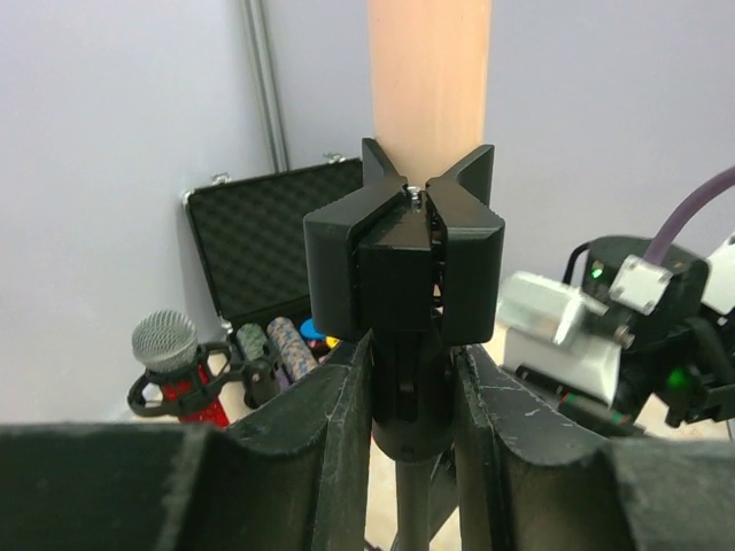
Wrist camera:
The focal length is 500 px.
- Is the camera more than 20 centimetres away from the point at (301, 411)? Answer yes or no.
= no
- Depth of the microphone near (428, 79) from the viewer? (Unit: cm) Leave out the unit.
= 12
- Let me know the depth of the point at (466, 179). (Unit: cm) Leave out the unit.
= 13
